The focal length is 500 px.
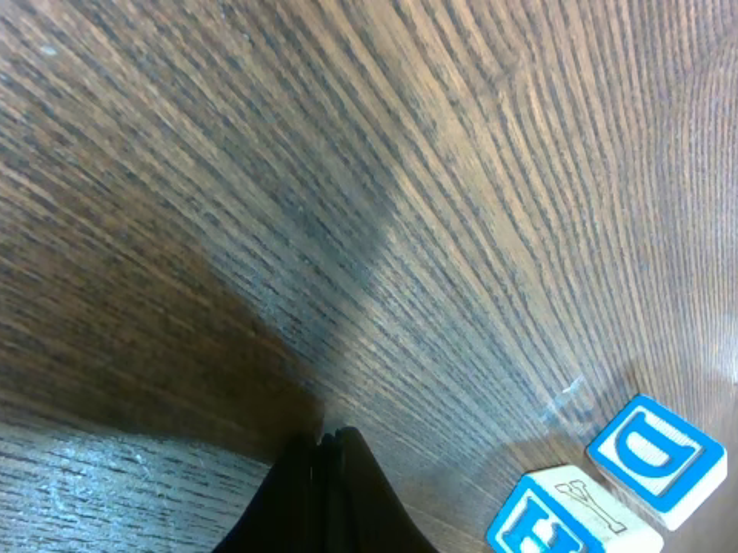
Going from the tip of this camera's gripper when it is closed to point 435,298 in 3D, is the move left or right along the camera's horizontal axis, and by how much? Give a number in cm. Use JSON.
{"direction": "right", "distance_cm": 2.2}

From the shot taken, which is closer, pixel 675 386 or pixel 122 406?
pixel 122 406

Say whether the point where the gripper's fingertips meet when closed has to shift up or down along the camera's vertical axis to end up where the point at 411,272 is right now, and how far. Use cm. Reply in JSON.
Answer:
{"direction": "up", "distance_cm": 3.5}

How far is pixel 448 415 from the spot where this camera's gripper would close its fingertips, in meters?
0.038

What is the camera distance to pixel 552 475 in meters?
0.170

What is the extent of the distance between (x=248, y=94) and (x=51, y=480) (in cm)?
6.1

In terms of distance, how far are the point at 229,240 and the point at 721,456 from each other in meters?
0.175

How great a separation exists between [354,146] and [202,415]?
4.9 cm

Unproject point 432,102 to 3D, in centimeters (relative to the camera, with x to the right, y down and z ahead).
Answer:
(0.9, -2.6, 7.5)

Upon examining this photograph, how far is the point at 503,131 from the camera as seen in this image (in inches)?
3.39

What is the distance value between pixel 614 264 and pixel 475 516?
9.0cm

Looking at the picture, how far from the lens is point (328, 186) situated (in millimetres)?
72

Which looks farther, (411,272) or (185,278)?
(411,272)

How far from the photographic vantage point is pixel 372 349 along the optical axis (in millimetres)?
94

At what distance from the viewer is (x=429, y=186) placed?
0.083 m

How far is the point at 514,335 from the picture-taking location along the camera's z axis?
0.120 m

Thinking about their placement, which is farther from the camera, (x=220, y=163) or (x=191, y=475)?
(x=191, y=475)

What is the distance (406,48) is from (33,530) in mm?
89

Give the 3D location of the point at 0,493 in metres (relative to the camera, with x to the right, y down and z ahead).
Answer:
(-0.052, 0.030, 0.065)

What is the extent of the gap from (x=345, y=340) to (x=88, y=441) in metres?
0.043

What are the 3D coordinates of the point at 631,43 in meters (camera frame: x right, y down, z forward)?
(0.047, -0.042, 0.094)

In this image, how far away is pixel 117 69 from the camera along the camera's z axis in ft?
0.164

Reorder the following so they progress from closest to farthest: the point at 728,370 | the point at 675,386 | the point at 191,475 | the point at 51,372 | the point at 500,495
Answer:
the point at 51,372, the point at 191,475, the point at 500,495, the point at 675,386, the point at 728,370

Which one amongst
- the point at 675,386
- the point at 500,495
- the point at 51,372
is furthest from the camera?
the point at 675,386

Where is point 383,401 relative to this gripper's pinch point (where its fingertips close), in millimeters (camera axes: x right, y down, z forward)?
(12, -8, 9)

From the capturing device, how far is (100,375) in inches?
2.57

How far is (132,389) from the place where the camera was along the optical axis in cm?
6.9
